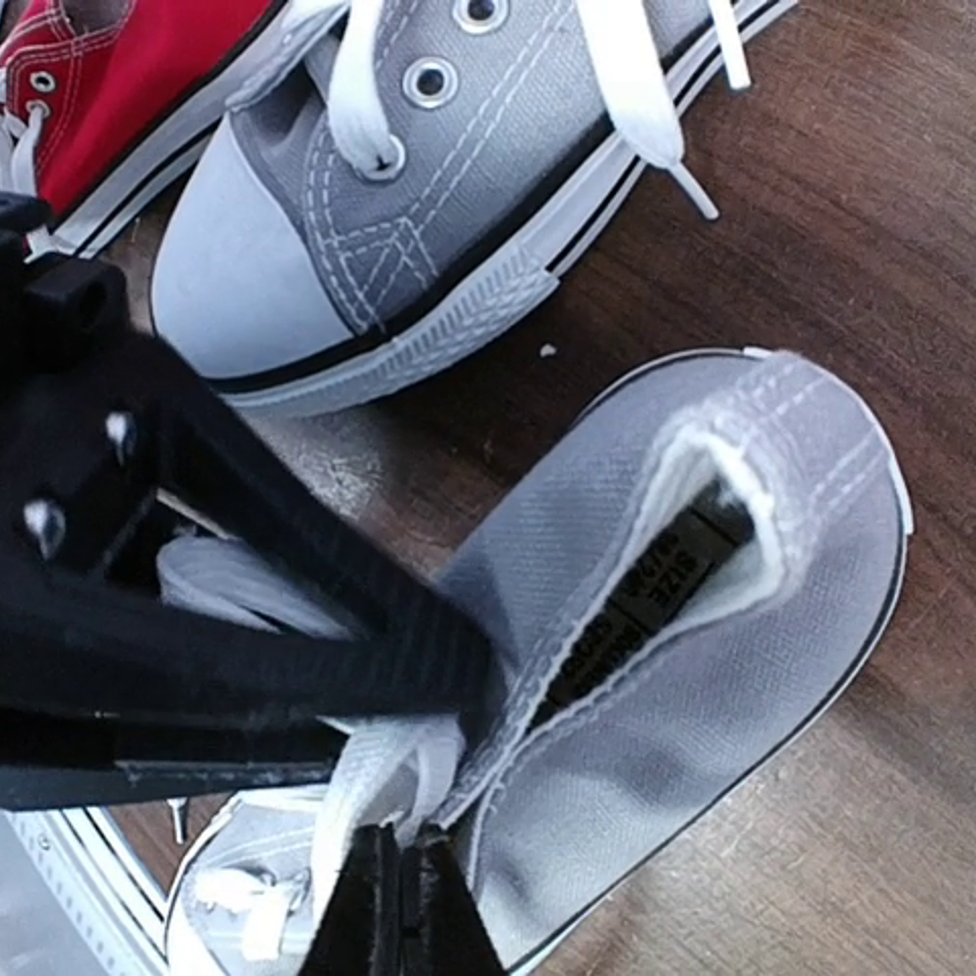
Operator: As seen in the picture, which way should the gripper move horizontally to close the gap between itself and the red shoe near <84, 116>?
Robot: Left
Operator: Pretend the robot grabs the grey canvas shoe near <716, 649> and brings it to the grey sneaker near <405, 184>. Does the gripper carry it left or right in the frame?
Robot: Left
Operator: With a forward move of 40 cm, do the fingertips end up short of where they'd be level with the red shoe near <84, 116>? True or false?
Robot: False
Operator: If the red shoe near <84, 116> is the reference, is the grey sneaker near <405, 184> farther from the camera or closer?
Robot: Closer
